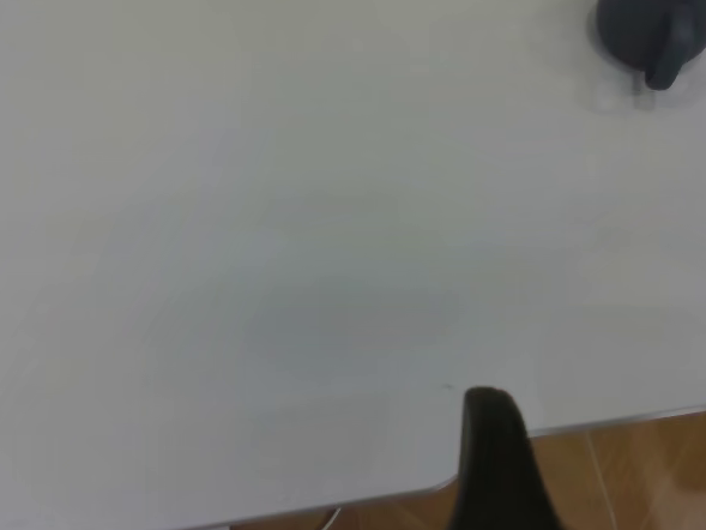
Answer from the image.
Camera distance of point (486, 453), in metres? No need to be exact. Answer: 0.10 metres
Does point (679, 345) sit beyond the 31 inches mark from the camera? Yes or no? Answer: no
